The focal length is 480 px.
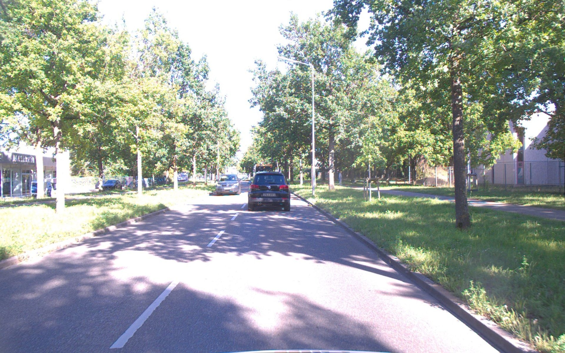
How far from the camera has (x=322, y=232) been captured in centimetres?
1315

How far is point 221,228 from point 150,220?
4.68 m

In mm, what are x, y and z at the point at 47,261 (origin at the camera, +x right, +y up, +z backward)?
(-4599, -1606, -9137)

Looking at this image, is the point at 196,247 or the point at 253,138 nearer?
the point at 196,247

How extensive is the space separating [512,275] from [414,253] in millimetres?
1909

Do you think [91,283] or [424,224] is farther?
[424,224]

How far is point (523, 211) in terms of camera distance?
640 inches

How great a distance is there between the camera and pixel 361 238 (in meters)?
11.6

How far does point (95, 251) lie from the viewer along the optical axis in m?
10.2

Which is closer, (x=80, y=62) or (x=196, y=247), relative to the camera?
(x=196, y=247)

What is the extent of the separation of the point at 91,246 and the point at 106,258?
7.89 feet

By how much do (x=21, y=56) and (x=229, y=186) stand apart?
23.2 meters

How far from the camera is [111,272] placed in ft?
25.3

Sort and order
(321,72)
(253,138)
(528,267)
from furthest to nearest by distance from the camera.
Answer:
1. (253,138)
2. (321,72)
3. (528,267)

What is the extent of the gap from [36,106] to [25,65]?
2647 millimetres

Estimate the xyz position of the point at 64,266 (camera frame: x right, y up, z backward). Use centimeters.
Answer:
(-401, -159, -857)

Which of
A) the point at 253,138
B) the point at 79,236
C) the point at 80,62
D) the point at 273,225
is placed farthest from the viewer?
the point at 253,138

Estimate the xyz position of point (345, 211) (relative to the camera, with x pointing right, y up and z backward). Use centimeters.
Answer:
(211, -132, -1734)

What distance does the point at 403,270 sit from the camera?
785cm

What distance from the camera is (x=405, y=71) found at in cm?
1291

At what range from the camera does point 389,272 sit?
25.2 ft

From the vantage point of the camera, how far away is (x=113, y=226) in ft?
47.9

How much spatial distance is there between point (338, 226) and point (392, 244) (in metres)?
5.50
